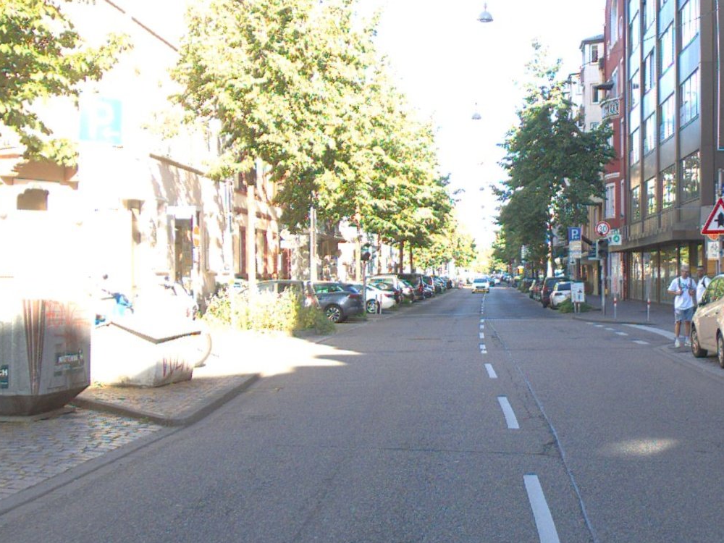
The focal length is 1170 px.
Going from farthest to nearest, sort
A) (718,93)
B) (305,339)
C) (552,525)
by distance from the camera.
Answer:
(718,93), (305,339), (552,525)

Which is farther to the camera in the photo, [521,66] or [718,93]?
[521,66]

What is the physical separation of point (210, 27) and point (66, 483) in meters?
27.0

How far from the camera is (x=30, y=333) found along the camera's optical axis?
1261 centimetres

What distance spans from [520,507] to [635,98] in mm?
69630

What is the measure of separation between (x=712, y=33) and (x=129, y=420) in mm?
36792

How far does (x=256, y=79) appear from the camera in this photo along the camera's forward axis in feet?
115

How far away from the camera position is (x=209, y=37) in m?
35.5

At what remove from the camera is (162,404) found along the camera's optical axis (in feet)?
46.0

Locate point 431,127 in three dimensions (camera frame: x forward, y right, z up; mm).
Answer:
(60261, 3606, 7107)

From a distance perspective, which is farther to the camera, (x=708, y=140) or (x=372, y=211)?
(x=372, y=211)

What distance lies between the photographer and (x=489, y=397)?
1490 centimetres

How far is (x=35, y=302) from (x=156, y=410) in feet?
5.63

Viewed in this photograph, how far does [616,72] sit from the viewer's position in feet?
244

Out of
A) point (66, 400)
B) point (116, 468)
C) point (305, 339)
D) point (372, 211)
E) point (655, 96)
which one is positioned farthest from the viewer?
point (372, 211)

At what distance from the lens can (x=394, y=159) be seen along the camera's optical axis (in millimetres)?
59575

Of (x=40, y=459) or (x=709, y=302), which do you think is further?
(x=709, y=302)

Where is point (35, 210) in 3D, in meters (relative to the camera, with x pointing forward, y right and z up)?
(33.45, -8.97, 1.61)

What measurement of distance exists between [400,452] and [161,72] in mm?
33182

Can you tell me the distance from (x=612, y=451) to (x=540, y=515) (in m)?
3.10

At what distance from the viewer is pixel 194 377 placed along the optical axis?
17.0 meters

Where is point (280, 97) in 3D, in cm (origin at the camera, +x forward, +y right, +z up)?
(3330, -226, 466)

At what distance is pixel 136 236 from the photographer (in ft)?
130
